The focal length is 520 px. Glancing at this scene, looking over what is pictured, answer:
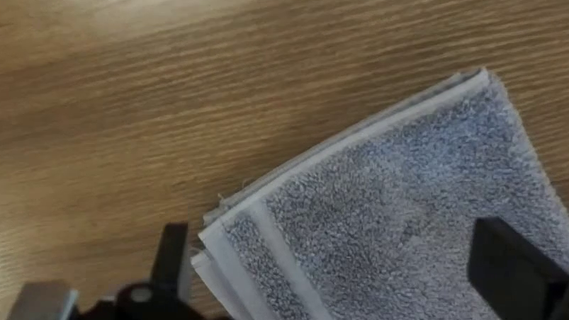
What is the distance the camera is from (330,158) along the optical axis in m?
0.258

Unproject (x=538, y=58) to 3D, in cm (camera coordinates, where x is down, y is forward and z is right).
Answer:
(-5.1, 27.4, 12.7)

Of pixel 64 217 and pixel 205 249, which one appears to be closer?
pixel 205 249

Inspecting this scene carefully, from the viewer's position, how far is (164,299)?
0.368 ft

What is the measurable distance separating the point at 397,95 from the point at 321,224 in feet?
0.261

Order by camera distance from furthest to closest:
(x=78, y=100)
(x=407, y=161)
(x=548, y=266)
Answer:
(x=78, y=100)
(x=407, y=161)
(x=548, y=266)

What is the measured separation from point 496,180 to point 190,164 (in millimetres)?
154

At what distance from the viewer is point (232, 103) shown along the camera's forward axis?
0.914ft

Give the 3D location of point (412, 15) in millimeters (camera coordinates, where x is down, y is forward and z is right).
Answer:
(-73, 271, 64)

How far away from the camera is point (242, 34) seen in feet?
0.895

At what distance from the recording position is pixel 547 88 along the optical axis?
0.277m

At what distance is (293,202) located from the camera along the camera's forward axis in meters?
0.258

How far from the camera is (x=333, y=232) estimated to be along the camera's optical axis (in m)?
0.257

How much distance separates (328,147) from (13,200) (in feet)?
0.596

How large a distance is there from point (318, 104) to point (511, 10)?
10.5 centimetres

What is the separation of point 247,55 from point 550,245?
0.174m

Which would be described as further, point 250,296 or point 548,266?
point 250,296

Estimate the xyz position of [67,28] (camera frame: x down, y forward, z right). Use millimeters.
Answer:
(-70, 273, -115)

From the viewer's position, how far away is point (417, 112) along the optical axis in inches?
9.84

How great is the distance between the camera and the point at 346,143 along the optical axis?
0.864ft

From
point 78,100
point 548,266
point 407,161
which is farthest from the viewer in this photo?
point 78,100

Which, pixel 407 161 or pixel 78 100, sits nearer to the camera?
pixel 407 161

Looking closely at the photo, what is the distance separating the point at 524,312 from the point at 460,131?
12.2 centimetres
